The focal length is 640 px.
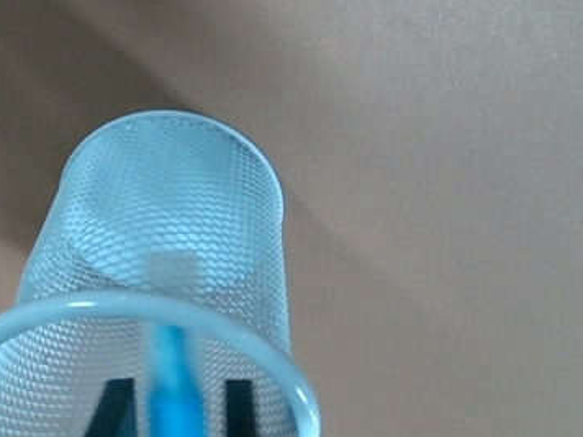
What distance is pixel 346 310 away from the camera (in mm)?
259

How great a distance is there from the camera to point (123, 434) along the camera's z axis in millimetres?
142

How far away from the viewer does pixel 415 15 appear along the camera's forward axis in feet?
0.618

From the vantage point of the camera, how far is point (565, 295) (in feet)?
0.853

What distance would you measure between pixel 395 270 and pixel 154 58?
12.1 cm

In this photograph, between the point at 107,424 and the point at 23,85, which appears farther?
the point at 23,85

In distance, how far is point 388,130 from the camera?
0.692 ft

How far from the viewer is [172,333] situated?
0.489 ft

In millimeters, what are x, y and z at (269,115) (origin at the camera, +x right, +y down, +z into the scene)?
(-7, -34, 205)

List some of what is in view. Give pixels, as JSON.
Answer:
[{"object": "pale blue mesh cup", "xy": [182, 200]}]

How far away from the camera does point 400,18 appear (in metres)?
0.189

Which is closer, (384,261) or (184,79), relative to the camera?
(184,79)

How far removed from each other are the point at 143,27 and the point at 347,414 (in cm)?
19.9

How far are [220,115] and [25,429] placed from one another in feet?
0.360

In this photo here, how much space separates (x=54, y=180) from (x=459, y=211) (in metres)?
0.143

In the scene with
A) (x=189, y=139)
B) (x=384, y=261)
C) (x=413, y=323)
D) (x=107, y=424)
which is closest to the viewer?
(x=107, y=424)

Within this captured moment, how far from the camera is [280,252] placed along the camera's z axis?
19.0 cm

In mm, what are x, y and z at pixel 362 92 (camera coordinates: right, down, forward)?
(22, -40, 202)
